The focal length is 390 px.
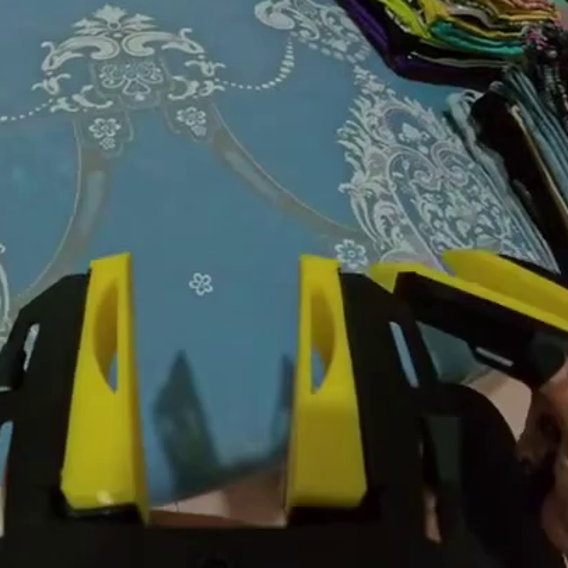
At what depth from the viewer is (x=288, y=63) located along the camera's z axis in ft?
2.137

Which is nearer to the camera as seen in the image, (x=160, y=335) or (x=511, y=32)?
(x=160, y=335)

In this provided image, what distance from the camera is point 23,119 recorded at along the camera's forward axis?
0.448 m

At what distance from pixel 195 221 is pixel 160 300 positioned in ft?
0.361

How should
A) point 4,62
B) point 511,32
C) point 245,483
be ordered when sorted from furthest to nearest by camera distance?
point 511,32 > point 4,62 > point 245,483

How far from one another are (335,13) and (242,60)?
361 millimetres

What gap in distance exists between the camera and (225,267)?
1.461 feet

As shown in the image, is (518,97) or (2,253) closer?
(2,253)

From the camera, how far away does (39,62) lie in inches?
19.66

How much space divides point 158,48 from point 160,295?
0.464 m

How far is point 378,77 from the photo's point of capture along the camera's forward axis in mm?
708

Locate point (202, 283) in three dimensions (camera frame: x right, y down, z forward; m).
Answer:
(-0.091, -0.001, 0.429)

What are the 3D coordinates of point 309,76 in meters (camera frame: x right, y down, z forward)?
(0.057, -0.372, 0.651)

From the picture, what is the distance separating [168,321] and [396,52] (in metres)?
0.684

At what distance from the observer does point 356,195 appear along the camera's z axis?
0.548 meters

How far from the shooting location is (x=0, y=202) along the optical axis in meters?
0.393

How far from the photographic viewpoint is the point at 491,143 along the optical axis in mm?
633

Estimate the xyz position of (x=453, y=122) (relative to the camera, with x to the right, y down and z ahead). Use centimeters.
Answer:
(34.6, -31.1, 70.7)

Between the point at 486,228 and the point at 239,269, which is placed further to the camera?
the point at 486,228

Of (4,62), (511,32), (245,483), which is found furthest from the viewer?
(511,32)

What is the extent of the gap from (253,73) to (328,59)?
0.178 metres

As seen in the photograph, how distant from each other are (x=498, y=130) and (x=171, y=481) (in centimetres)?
71.3

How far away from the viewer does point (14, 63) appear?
19.06 inches
